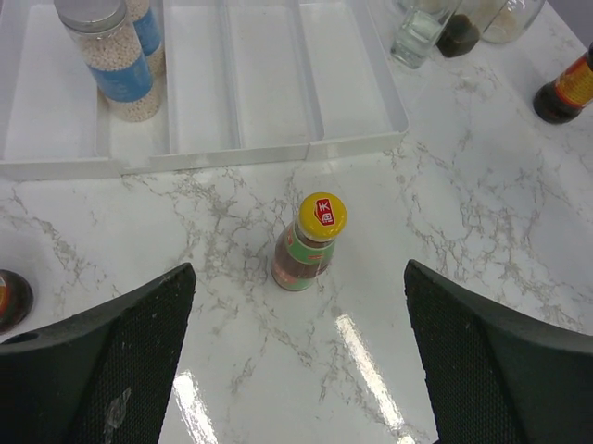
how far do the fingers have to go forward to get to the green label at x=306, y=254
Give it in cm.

Approx. 7.9cm

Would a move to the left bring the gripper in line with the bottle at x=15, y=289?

Yep

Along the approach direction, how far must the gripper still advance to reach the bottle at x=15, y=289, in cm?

Approx. 9.2cm

